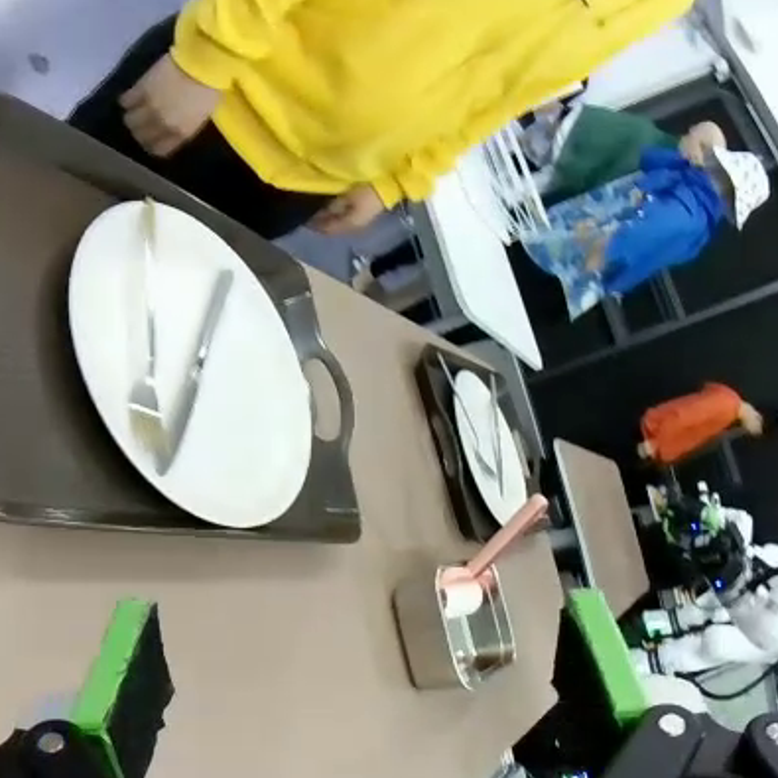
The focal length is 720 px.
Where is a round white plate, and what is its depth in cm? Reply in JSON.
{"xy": [237, 473], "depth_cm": 51.9}
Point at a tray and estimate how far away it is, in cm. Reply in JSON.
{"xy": [34, 457], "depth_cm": 38.0}
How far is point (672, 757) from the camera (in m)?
0.093
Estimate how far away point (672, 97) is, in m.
3.947
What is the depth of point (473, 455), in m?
1.044
